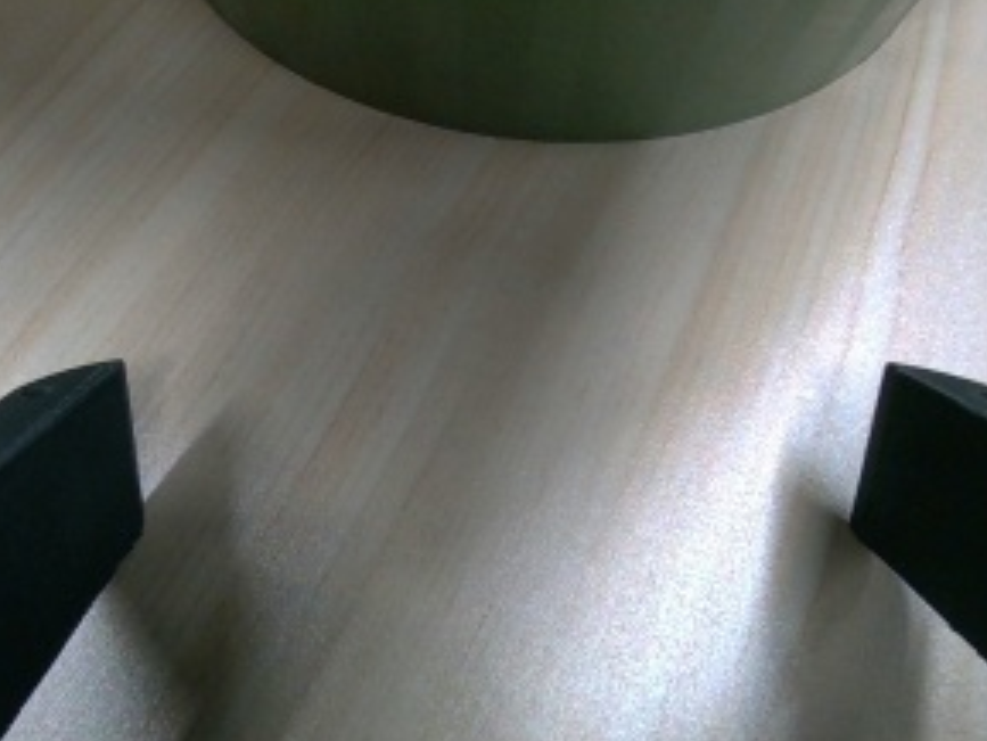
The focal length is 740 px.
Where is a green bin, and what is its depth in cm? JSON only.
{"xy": [561, 22], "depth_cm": 10.3}
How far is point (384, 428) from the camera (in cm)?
10.2
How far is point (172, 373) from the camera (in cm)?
10.6
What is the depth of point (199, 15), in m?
0.139
